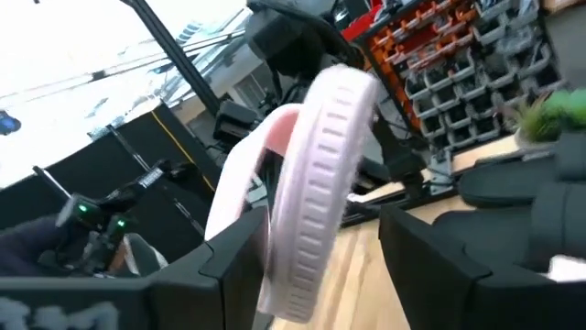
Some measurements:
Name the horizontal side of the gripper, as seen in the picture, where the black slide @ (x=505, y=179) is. Right.
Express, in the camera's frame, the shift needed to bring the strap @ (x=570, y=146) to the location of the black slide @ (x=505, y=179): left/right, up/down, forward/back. 1.4 inches left; 1.5 inches down; 2.0 inches forward.
